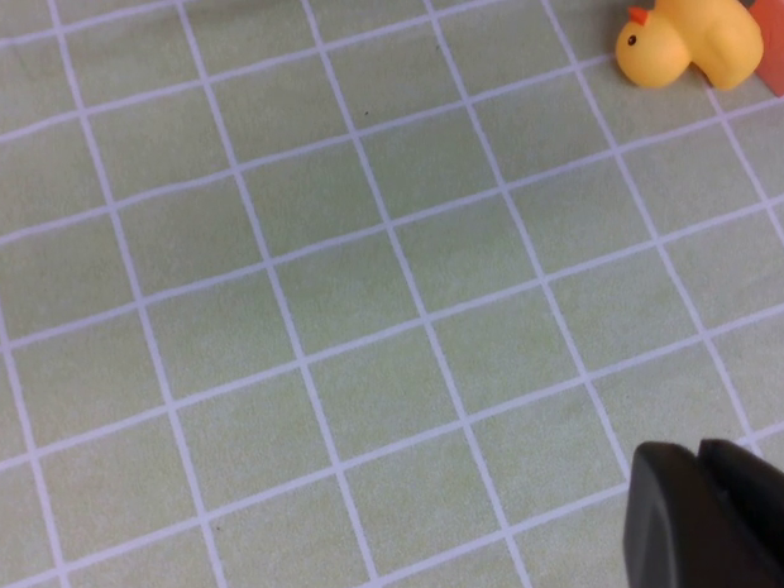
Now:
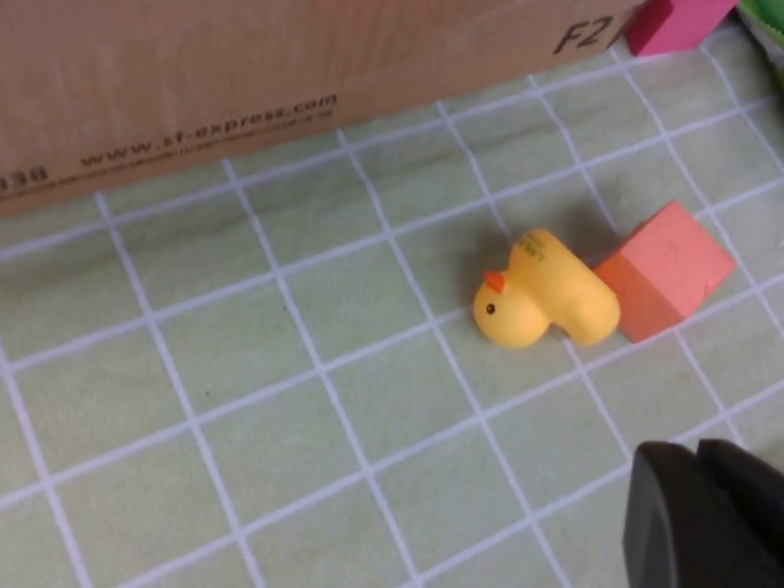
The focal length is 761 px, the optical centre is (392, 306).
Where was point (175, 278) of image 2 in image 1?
[342, 17]
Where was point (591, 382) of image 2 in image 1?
[730, 129]
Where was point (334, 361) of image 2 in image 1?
[479, 94]
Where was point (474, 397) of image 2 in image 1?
[611, 134]
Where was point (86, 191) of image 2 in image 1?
out of view
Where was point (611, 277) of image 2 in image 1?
[758, 16]
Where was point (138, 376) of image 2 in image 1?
[310, 94]
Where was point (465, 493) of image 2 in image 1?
[595, 214]
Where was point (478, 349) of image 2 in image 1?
[618, 93]
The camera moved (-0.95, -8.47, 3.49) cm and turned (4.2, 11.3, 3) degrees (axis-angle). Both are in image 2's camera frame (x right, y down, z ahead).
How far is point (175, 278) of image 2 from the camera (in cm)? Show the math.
Same point in image 1: (342, 17)
Lens distortion: small
With the camera's turn undone = (342, 17) rotated by (-4.2, -11.3, -3) degrees = (176, 78)
Shift in y = 78 - 278 = -200 px
Pixels from centre = 78 - 306 = -228 px
Depth = (focal length * move down - pixels from centre * move ahead) / shift = (761 * (-8.47) - (-228) * 3.49) / (-200) = (-6445.67 - (-795.72)) / (-200) = -5649.95 / (-200) = 28.2 cm
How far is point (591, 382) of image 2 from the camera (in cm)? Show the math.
Same point in image 1: (730, 129)
Lens distortion: small
With the camera's turn undone = (730, 129) rotated by (-4.2, -11.3, -3) degrees = (552, 184)
Shift in y = 184 - 382 = -198 px
Pixels from centre = 184 - 306 = -122 px
Depth = (focal length * move down - pixels from centre * move ahead) / shift = (761 * (-8.47) - (-122) * 3.49) / (-198) = (-6445.67 - (-425.78)) / (-198) = -6019.89 / (-198) = 30.4 cm
